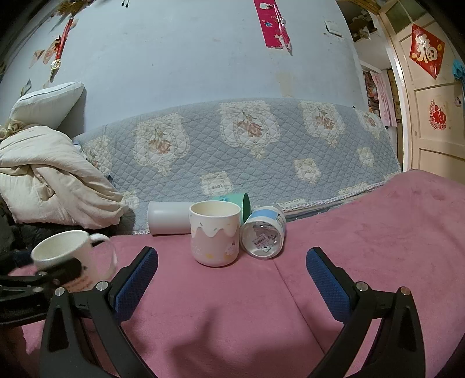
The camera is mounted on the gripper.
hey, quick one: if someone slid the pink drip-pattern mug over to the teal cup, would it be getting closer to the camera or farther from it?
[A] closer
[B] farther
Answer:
B
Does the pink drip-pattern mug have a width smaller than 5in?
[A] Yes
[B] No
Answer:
A
